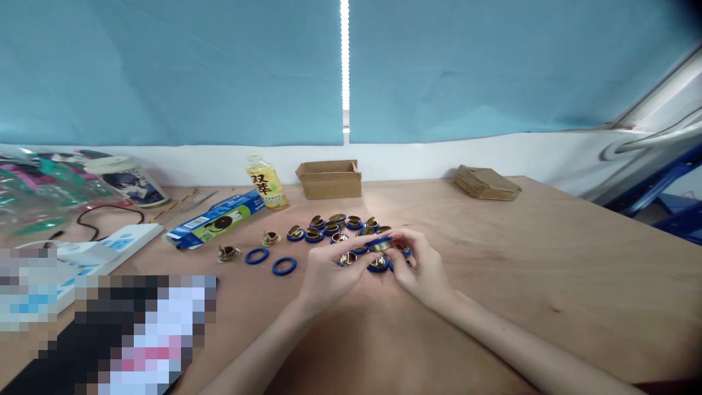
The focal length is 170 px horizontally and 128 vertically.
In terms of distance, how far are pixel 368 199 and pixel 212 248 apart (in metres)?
0.413

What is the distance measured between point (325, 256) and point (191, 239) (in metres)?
0.365

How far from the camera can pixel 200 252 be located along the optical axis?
368 millimetres

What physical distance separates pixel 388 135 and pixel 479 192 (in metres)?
0.356

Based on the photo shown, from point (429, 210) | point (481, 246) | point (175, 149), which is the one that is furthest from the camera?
point (175, 149)

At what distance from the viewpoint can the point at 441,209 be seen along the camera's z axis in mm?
486

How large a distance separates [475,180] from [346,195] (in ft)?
1.318

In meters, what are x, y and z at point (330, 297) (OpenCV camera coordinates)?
(-0.032, 0.152, 0.193)

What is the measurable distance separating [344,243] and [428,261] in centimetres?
10.7

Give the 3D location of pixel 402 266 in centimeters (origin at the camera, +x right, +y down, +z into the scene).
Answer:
(5.9, 12.7, 23.1)

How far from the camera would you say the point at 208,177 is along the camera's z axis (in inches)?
24.92

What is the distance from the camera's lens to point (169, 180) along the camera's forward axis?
0.590 m

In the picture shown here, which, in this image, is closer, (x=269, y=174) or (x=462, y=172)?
(x=269, y=174)

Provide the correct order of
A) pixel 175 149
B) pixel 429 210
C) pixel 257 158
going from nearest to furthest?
pixel 257 158, pixel 429 210, pixel 175 149

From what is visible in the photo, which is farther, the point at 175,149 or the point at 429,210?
the point at 175,149

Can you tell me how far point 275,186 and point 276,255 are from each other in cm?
22.2

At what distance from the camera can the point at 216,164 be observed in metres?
0.609

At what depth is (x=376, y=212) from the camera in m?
0.480

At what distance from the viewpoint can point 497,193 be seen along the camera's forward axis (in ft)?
1.624

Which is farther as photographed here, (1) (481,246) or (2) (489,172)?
(2) (489,172)

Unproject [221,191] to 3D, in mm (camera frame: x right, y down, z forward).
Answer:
(-486, -19, 609)

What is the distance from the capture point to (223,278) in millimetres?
315

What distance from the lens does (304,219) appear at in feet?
1.550
